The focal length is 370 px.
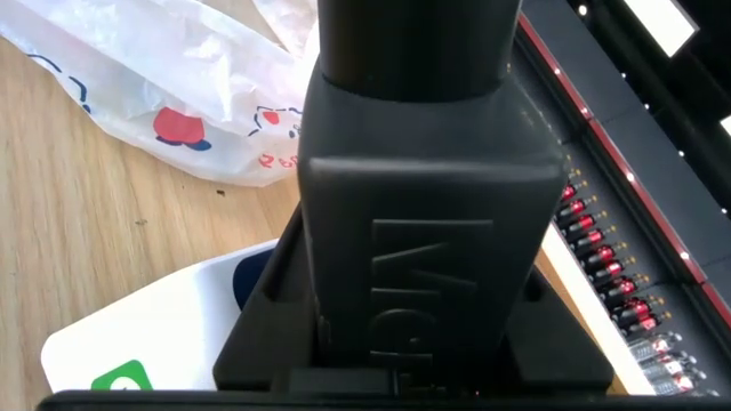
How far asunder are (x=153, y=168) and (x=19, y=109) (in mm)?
55

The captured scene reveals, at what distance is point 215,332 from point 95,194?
0.318 ft

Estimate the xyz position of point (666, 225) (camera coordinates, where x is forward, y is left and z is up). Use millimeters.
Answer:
(1779, -1430, -88)

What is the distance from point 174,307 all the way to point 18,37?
0.130m

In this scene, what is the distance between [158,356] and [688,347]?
2338 millimetres

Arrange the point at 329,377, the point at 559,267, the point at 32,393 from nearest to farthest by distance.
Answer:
the point at 329,377
the point at 32,393
the point at 559,267

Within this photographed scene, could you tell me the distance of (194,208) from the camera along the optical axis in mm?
202

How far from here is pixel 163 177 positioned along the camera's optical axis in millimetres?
193

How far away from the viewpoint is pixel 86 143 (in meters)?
0.163

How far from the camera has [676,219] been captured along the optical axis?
6.255ft

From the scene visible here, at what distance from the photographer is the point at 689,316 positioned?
177.5cm

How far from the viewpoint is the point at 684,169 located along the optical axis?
6.449 feet

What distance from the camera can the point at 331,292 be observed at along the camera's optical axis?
0.202 feet

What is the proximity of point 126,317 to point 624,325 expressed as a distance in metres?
2.219

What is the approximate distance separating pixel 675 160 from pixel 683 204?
0.247m

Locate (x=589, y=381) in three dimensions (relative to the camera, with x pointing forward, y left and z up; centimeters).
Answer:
(6.4, -3.8, -3.0)

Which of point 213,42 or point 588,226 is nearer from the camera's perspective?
point 213,42

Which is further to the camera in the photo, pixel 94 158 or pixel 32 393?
pixel 94 158

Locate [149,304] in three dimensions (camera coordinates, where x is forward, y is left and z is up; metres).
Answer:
(0.103, 0.059, -0.027)

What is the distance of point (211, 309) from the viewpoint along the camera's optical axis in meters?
0.103

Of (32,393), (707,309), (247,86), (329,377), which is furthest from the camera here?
(707,309)

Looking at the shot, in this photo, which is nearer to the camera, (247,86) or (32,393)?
(32,393)

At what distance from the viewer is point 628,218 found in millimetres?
1918
